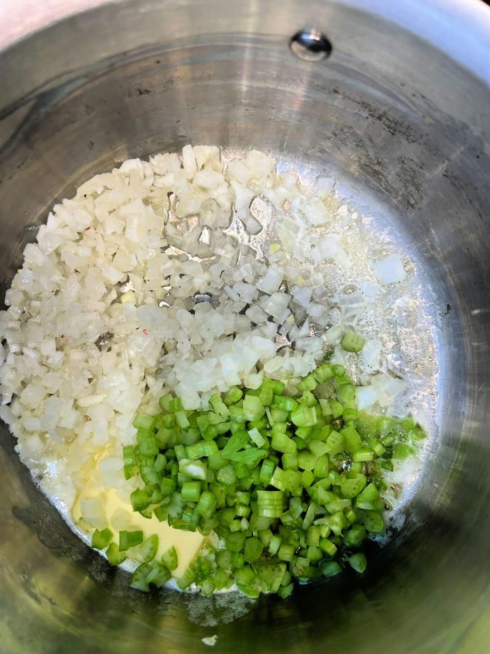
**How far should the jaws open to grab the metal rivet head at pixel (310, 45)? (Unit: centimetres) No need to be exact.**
1 centimetre

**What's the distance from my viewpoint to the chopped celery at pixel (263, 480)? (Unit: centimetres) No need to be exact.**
20 centimetres

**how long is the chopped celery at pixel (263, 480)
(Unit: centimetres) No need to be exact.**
13 centimetres

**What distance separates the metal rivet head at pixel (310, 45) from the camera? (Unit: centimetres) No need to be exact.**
19 centimetres

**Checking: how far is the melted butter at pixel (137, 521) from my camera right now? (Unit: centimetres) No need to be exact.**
21 centimetres

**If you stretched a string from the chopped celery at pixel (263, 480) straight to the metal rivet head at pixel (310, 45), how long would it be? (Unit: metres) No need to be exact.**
0.16 metres

